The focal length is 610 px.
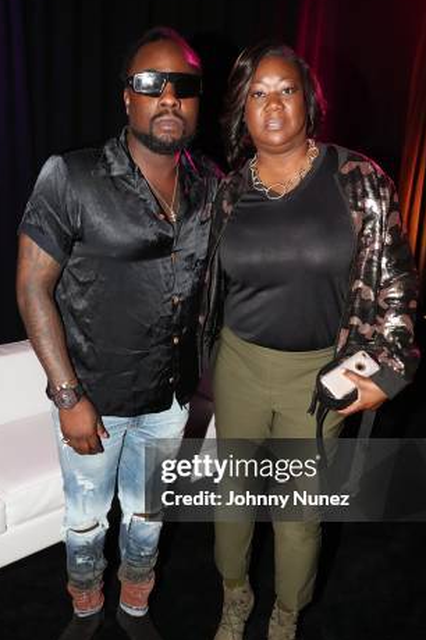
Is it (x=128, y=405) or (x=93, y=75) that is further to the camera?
(x=93, y=75)

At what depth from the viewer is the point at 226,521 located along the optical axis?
208cm

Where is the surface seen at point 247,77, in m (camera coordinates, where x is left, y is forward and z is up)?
(-0.10, 1.85, 0.72)

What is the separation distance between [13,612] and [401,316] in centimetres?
186

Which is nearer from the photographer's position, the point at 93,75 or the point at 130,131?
the point at 130,131

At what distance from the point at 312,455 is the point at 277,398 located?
0.69 feet

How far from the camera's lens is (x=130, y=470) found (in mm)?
2099

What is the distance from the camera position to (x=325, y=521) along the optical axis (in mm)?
3112

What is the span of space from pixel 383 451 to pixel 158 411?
7.80 ft

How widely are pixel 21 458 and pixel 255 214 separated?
5.00ft

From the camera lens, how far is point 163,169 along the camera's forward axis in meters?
1.87

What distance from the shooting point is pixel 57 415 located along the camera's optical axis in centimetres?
193

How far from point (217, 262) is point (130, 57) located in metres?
0.67

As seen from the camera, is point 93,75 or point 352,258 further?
point 93,75

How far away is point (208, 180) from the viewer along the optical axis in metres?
2.04

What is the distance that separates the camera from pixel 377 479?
11.5 feet

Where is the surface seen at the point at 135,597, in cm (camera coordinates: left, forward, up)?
(28, 221, -102)

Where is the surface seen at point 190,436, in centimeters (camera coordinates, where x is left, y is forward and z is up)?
(12, 320, -61)

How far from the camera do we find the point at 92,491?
1.98m

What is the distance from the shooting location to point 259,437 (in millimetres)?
2006

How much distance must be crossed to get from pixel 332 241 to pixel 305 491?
0.79m
